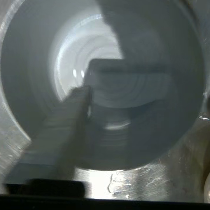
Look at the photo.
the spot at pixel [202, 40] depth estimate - 0.14 m
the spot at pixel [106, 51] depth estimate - 0.16 m
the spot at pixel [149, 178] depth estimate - 0.18 m
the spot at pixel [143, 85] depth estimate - 0.16 m
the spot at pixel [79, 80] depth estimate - 0.16 m
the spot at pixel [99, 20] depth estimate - 0.15 m
